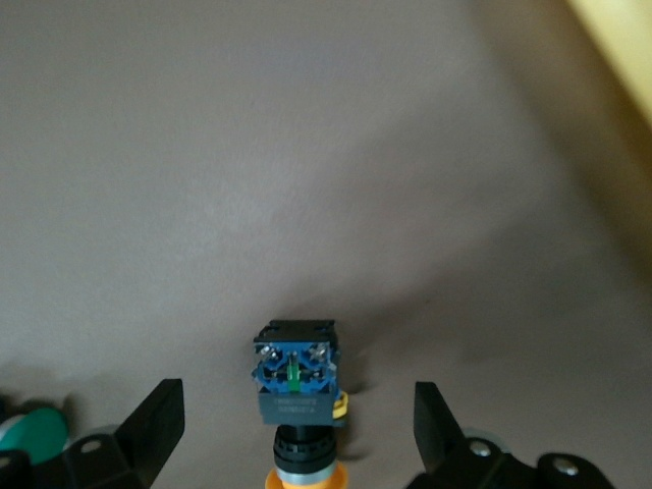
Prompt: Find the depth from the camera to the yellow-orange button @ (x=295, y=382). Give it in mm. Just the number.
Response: 166

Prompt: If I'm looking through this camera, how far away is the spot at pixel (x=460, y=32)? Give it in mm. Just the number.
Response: 168

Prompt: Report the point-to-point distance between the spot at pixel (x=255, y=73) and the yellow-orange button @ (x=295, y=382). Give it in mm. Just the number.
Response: 140

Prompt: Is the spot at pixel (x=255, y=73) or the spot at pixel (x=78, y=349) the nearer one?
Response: spot at pixel (x=255, y=73)

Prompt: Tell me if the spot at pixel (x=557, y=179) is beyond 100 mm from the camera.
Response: yes

